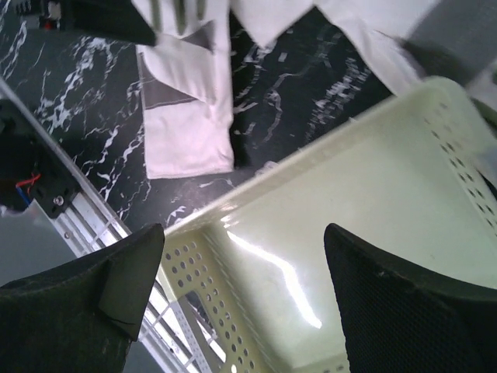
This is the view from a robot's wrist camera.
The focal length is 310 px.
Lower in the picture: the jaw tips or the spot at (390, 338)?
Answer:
the spot at (390, 338)
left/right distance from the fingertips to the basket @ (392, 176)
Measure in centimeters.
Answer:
right by 14.3 cm
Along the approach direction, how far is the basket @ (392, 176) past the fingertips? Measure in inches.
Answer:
4.8 in
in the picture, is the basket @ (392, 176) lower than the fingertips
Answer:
no
